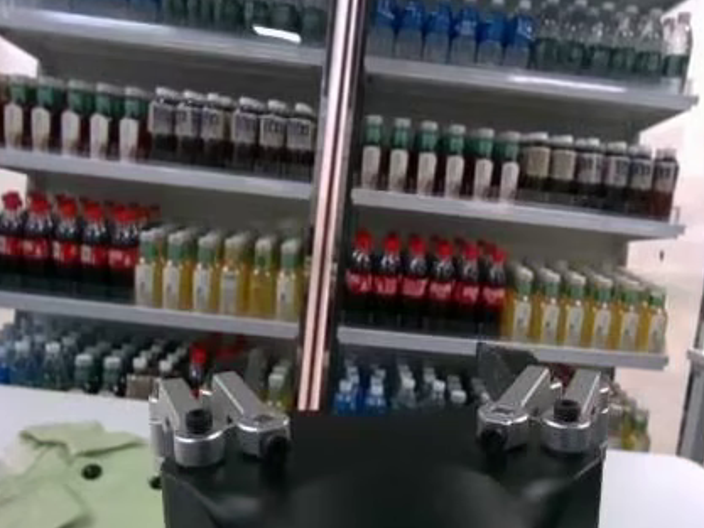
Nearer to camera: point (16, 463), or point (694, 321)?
Point (16, 463).
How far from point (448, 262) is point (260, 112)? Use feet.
About 2.0 ft.
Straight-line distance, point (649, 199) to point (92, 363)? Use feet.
About 5.0 ft.
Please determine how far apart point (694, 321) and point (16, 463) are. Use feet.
About 4.9 ft.
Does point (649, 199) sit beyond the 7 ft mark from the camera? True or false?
False.
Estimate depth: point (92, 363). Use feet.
About 4.9 ft.
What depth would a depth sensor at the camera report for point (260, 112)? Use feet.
About 4.8 ft.
